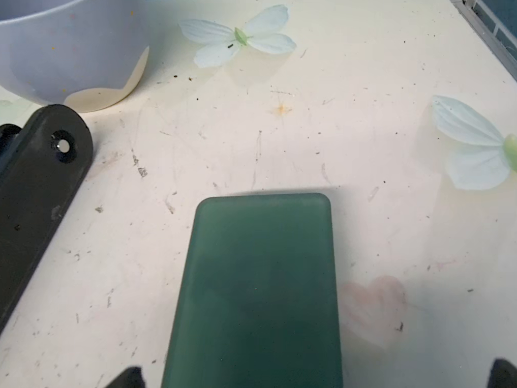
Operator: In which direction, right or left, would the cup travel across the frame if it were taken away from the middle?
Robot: left
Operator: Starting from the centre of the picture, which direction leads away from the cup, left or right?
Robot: right
